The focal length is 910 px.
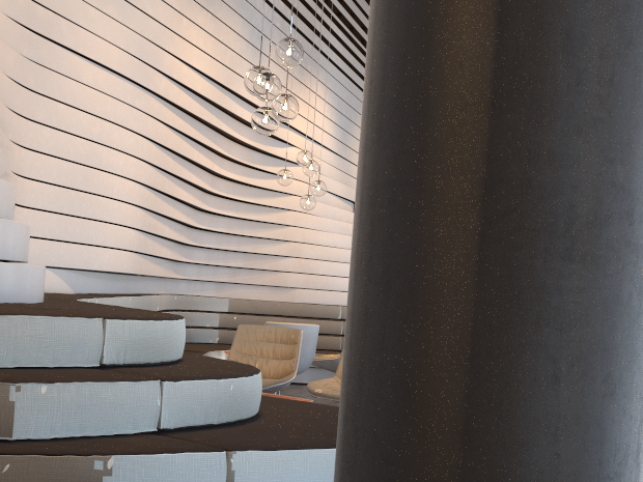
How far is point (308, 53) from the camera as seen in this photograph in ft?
35.6

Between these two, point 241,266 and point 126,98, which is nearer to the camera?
point 126,98

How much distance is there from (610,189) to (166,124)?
7092mm

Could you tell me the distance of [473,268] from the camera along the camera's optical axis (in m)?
0.95

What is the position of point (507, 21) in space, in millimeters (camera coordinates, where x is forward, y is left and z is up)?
(964, -192, 225)

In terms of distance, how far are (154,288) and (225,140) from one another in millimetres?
1635

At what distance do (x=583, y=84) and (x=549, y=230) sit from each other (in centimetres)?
15

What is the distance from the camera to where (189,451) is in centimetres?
270

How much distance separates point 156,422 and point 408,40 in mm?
2164

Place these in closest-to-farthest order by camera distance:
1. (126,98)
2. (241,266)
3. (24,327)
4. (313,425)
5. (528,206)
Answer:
(528,206) → (24,327) → (313,425) → (126,98) → (241,266)

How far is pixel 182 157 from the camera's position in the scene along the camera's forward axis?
837cm

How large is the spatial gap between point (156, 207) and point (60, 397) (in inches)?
206

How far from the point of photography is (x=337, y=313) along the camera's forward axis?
11033 mm

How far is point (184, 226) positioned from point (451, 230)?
840cm

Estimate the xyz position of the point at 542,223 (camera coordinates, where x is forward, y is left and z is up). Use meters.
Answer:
(0.95, -0.23, 0.02)

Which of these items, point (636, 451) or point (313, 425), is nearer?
point (636, 451)

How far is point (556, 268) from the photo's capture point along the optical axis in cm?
94

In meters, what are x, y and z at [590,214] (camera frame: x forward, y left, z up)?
(0.95, -0.28, 0.03)

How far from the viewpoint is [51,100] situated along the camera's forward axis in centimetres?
603

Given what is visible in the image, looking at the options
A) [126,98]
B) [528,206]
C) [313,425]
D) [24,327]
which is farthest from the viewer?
[126,98]

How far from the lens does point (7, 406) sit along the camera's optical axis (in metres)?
2.61

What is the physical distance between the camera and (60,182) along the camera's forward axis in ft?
20.2

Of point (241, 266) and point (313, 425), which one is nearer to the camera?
point (313, 425)
